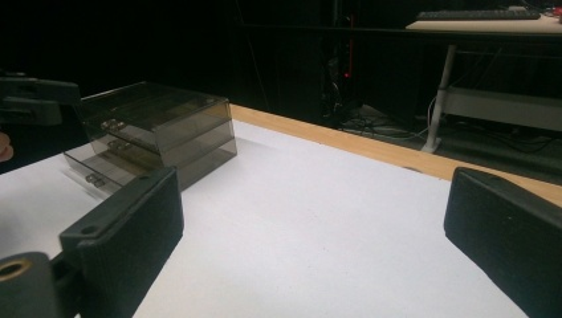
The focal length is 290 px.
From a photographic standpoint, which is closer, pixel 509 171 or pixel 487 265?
pixel 487 265

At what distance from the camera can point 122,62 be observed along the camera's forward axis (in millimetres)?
939

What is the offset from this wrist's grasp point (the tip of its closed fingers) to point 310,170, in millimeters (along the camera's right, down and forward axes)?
(38, 8, 332)

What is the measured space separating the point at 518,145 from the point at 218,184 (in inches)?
78.38

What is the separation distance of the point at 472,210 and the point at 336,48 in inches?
83.60

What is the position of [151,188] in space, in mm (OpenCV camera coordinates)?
(-35, 8, 78)

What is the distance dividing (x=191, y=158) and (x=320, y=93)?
4.954 feet

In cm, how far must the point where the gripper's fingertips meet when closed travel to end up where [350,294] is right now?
19.8

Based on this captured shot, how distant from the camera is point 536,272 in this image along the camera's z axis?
64 millimetres

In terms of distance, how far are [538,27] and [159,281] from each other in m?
1.386

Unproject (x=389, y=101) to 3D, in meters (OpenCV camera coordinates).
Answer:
(0.759, -0.408, 2.001)

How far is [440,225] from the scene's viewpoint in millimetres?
329

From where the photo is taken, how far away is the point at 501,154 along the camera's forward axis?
1.635m

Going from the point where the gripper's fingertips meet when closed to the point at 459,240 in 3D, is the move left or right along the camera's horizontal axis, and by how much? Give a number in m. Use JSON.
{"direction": "right", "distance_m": 0.045}

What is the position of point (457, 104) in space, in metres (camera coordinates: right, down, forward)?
(0.974, -0.306, 1.565)

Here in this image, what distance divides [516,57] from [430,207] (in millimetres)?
1730

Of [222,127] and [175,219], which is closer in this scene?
[175,219]

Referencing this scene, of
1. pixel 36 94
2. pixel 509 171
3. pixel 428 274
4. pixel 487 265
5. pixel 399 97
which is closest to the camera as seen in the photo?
pixel 487 265

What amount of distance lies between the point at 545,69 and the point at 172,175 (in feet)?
6.799

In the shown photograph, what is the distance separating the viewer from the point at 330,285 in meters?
0.273

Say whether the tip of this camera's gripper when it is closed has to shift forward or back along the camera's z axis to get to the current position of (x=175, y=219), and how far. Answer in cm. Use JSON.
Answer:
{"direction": "back", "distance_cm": 2.3}

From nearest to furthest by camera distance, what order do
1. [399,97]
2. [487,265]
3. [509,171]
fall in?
[487,265] < [509,171] < [399,97]

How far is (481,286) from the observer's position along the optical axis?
26.1cm

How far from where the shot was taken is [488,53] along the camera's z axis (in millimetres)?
1558

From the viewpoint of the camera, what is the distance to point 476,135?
1.836 metres

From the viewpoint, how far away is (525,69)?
1.547 m

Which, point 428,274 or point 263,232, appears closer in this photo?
point 428,274
